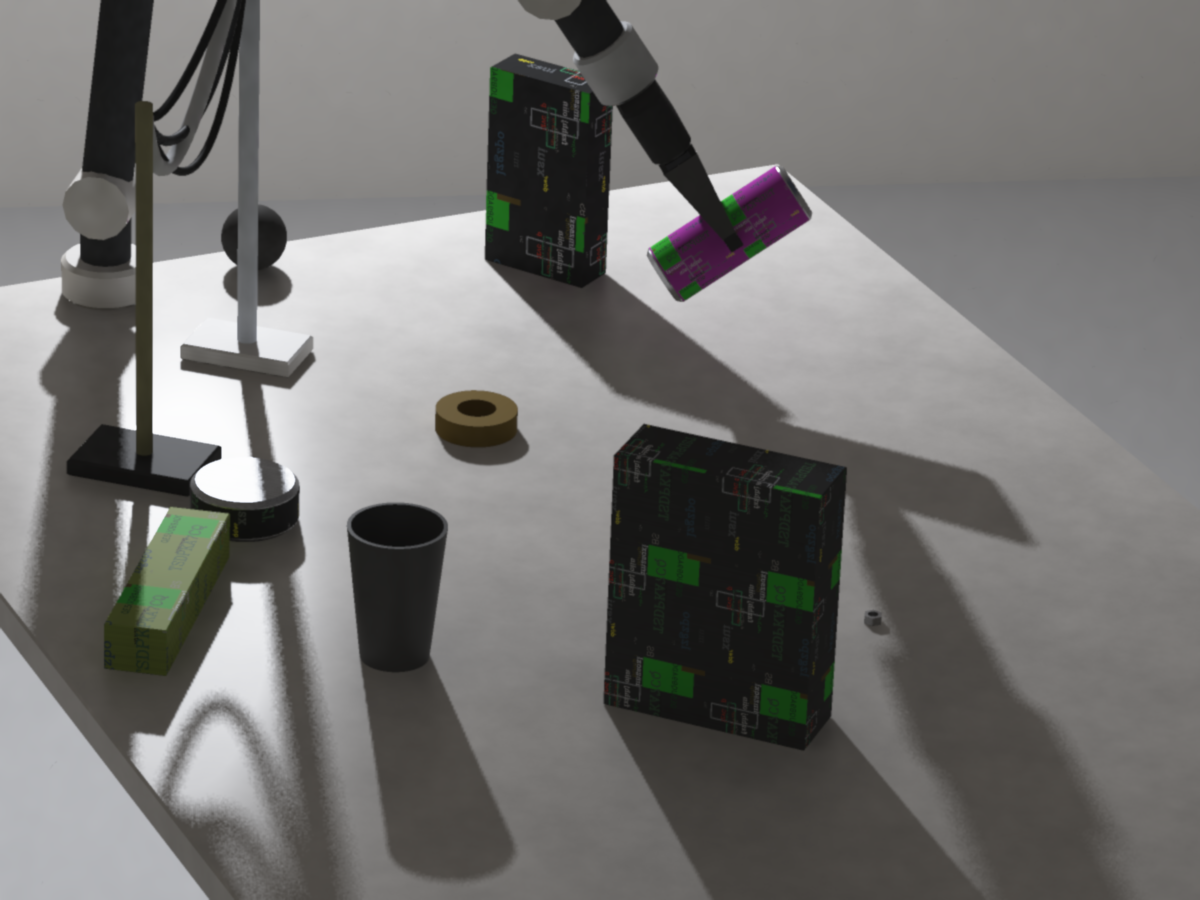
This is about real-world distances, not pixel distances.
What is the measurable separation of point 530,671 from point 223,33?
2.015ft

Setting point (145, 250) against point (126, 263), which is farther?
point (126, 263)

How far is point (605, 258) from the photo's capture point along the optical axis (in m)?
4.649

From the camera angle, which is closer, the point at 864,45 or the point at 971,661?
the point at 971,661

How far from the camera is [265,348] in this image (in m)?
4.463

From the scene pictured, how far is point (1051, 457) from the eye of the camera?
4.369 metres

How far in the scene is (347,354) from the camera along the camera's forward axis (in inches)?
176.91

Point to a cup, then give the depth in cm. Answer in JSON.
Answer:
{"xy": [396, 582], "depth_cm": 396.3}

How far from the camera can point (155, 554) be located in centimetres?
407.8

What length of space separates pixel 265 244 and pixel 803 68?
2.581 meters

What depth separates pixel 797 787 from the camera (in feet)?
12.713

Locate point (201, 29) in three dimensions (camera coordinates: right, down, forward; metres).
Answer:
(-0.513, -0.541, 6.955)

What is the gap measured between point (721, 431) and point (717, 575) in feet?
1.675

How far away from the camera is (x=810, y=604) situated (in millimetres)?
3869

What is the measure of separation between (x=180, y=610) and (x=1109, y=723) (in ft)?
2.271

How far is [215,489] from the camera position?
4186 mm

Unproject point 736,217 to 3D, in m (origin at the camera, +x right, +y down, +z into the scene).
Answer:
(0.112, -0.191, 4.427)

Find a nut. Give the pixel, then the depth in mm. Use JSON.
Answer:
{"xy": [872, 617], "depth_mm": 4097}

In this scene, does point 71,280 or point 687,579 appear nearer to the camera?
point 687,579
